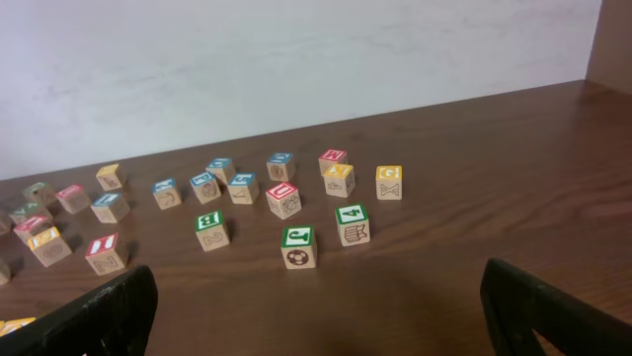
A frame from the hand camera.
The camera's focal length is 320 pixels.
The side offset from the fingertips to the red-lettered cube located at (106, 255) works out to 22.6 centimetres to the left.
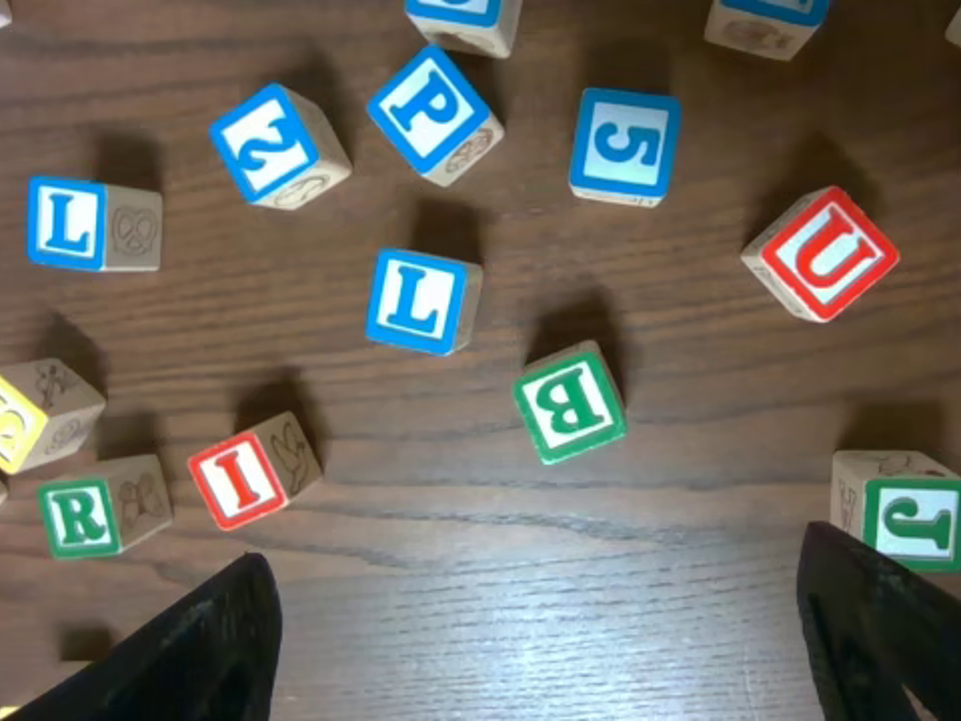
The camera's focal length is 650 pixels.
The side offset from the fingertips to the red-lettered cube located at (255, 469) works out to 9.3 centimetres to the left.
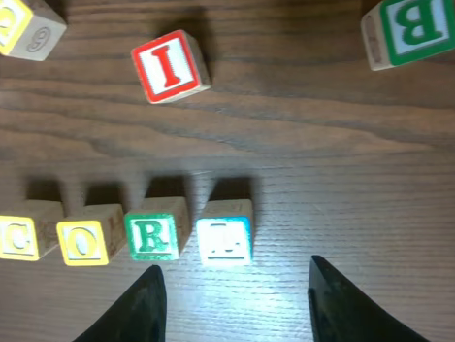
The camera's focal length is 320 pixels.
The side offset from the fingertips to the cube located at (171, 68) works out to 3.0 centimetres to the left.
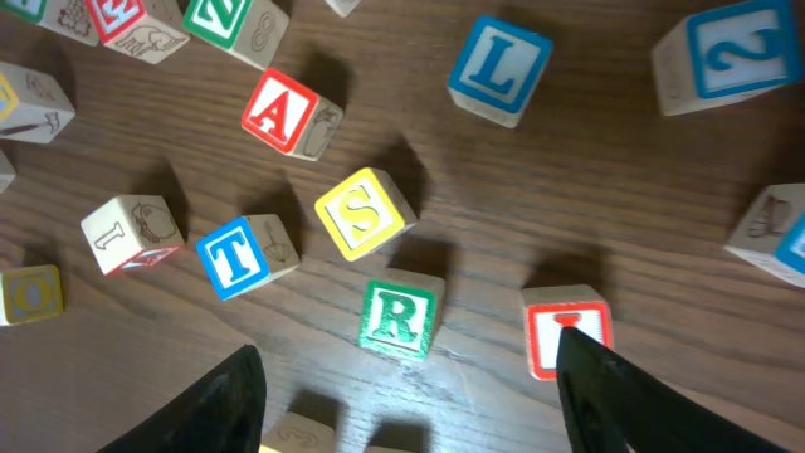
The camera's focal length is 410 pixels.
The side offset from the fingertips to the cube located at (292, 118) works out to 4.6 centimetres to the left.
